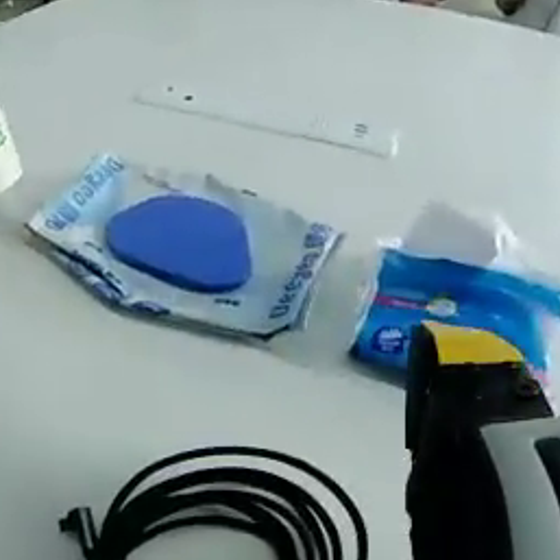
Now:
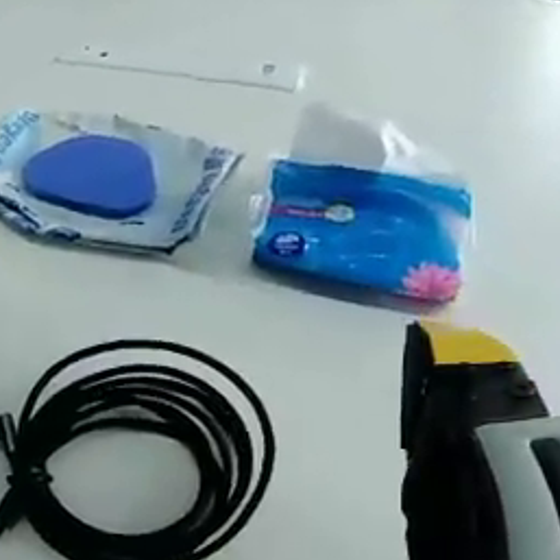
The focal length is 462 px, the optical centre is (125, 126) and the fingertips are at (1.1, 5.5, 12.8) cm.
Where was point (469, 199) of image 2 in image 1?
out of view
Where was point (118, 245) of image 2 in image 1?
[211, 326]
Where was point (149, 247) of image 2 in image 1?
[245, 332]
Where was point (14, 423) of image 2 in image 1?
[94, 521]
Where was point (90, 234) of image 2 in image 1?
[180, 311]
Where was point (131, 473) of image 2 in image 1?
out of view
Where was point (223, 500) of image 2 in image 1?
out of view
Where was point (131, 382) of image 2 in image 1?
[224, 485]
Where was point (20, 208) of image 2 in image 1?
[103, 272]
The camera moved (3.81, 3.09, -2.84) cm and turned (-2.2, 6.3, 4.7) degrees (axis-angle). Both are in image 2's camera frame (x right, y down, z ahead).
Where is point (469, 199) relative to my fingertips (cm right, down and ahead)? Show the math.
In image 1: out of view, so can't triangulate
Depth by eye ≈ 22.3 cm
Right of the camera ≈ 21.1 cm
Down from the camera ≈ 4.5 cm
From the fingertips = (right, down, depth) − fingertips = (21.1, 4.5, 22.3) − (1.1, 5.5, 12.8) = (20.0, -1.0, 9.5) cm
If I closed now, would that point be between the fingertips? no
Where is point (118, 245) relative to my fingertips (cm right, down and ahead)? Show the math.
In image 1: (211, 326)
Lens distortion: too large to triangulate
Depth by eye ≈ 30.1 cm
Right of the camera ≈ -0.4 cm
Down from the camera ≈ 7.9 cm
From the fingertips = (right, down, depth) − fingertips = (-0.4, 7.9, 30.1) − (1.1, 5.5, 12.8) = (-1.5, 2.4, 17.3) cm
If I closed now, would that point be between the fingertips? no
